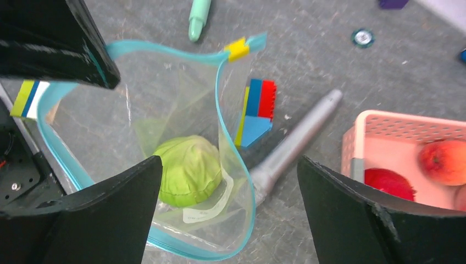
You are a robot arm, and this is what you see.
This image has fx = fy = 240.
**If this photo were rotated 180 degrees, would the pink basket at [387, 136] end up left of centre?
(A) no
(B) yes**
(B) yes

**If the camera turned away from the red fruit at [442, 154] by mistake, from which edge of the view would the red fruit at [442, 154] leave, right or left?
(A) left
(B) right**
(B) right

